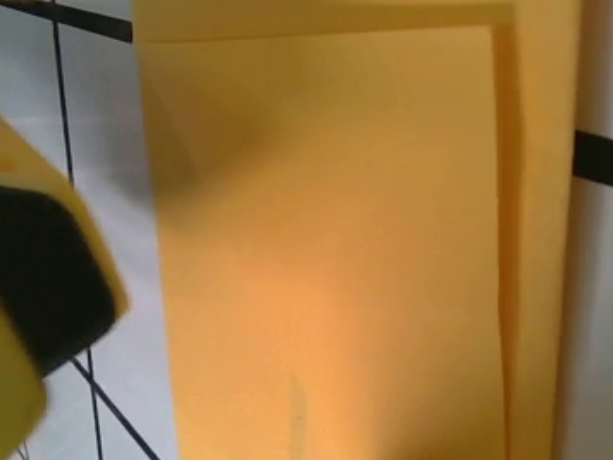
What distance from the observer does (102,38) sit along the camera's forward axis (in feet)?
0.473

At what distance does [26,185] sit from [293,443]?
2.33 inches

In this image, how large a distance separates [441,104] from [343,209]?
0.021m

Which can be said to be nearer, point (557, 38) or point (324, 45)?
point (557, 38)

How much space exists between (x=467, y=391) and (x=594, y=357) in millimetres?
17

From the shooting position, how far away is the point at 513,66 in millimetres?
63

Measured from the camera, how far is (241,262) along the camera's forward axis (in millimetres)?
110

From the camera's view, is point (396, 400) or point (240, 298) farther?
point (240, 298)

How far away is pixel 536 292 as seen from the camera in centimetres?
6.5

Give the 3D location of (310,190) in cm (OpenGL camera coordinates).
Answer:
(0.1, 0.5, -9.1)

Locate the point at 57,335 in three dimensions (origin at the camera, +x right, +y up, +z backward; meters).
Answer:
(-0.027, -0.011, -0.075)

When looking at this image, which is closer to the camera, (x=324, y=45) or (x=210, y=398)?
(x=324, y=45)

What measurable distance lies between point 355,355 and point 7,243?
0.044 meters

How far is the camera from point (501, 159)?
0.214 ft

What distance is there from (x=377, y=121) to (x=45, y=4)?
4.70 inches

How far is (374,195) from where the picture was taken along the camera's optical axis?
3.19 inches

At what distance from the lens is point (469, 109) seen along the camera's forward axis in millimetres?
67

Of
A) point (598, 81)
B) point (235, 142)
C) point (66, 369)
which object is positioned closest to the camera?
point (598, 81)

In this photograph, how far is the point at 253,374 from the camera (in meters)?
0.115

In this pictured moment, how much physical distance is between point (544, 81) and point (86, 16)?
4.50 inches

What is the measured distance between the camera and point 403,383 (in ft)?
0.272

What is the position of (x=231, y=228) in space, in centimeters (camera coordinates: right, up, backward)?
(-1.2, 0.0, -11.1)

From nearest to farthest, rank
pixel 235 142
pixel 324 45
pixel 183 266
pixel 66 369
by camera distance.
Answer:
pixel 324 45 < pixel 235 142 < pixel 183 266 < pixel 66 369
